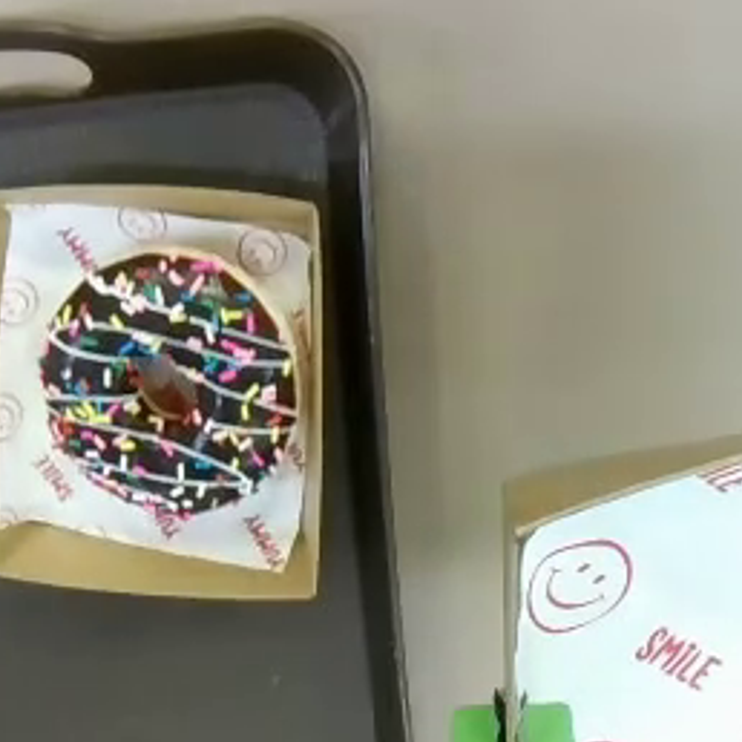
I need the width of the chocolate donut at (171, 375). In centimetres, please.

Around 9.2 centimetres

